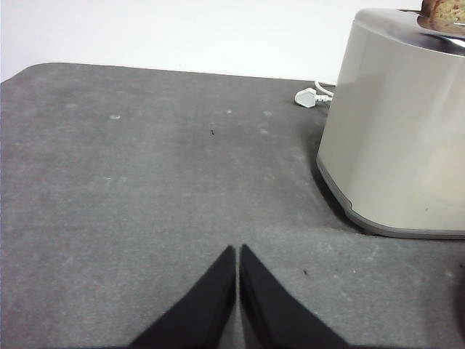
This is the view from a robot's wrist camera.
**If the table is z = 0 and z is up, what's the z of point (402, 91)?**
141 millimeters

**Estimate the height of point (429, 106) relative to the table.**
137 millimeters

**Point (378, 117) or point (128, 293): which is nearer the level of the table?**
point (128, 293)

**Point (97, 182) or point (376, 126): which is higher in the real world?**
point (376, 126)

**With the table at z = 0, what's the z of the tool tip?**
121 millimeters

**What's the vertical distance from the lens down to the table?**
212 millimeters

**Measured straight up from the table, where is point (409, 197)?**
58 millimeters

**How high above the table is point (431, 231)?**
20 millimeters

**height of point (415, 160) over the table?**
93 millimeters

